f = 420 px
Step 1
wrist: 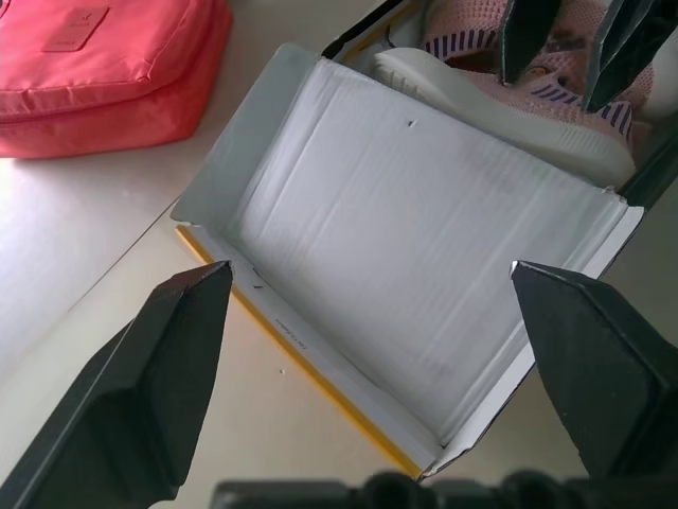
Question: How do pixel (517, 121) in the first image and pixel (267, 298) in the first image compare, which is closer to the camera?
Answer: Pixel (517, 121) in the first image

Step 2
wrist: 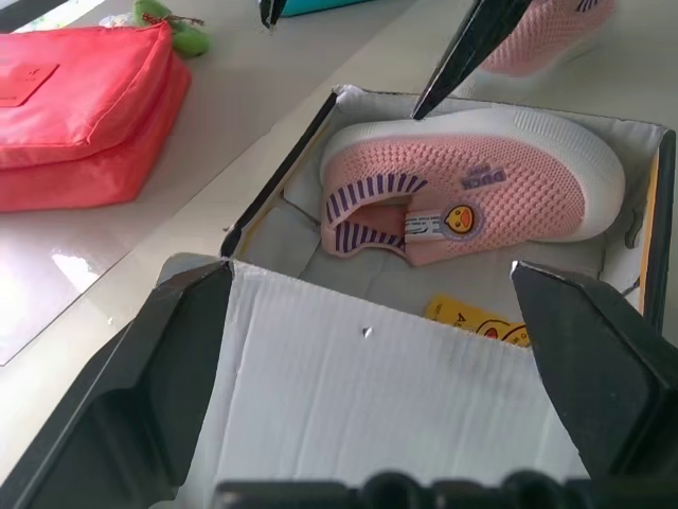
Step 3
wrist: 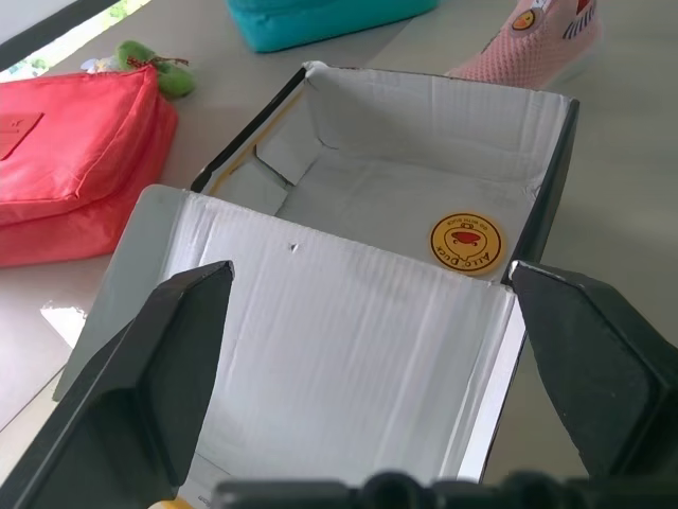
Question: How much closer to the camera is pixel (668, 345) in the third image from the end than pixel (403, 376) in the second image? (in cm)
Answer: 8.4 cm

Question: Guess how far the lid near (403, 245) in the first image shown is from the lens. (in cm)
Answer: About 21.3 cm

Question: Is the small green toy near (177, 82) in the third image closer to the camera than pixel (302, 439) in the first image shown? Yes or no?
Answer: No

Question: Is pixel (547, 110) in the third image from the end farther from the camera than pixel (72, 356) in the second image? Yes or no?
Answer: No

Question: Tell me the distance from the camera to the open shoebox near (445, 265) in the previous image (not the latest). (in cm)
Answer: About 23.2 cm

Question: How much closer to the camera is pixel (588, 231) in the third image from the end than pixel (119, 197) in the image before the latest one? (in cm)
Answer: 13.5 cm

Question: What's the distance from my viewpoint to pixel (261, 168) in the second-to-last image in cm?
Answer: About 30.6 cm

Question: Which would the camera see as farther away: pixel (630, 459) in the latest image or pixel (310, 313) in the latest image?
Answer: Pixel (310, 313) in the latest image

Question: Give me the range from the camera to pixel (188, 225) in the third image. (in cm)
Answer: About 22.0 cm

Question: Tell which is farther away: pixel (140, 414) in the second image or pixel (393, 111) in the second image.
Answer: Pixel (393, 111) in the second image

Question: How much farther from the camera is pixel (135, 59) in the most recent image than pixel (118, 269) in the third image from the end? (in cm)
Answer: 9.8 cm

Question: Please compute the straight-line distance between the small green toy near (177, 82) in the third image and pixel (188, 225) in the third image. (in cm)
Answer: About 24.3 cm

